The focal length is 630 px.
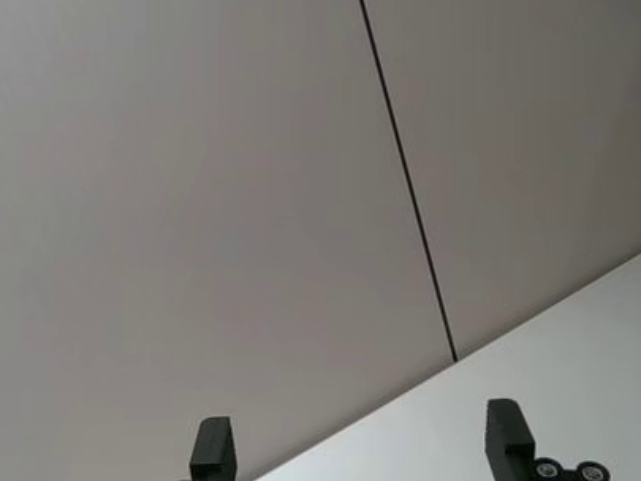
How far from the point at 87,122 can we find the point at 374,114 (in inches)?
9.11

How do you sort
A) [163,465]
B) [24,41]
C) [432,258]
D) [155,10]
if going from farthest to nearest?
[432,258]
[163,465]
[155,10]
[24,41]

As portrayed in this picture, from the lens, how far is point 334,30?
50.2 cm

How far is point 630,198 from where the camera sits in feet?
2.245

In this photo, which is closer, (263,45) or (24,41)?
(24,41)

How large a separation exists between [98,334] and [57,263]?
0.063m

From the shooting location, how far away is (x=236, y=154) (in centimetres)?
48.8

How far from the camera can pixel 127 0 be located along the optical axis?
43.3cm

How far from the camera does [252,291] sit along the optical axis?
1.697 feet

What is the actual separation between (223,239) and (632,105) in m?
0.465

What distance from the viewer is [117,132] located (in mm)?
448

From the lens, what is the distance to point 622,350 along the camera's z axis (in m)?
0.550

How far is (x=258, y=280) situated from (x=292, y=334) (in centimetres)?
5.9

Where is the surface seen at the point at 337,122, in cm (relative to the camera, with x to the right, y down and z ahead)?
(1.5, -9.9, 51.9)

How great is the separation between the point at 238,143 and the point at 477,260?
0.876 feet

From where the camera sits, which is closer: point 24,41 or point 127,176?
point 24,41

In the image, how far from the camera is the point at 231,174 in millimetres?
490

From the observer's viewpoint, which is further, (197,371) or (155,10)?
(197,371)

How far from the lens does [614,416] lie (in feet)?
1.578

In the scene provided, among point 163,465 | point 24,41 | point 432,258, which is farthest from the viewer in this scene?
point 432,258

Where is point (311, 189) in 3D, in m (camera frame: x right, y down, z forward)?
(-0.008, -0.043, 0.521)

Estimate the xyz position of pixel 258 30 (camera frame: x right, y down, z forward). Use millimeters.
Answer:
(-48, -162, 476)

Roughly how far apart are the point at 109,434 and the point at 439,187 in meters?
0.349
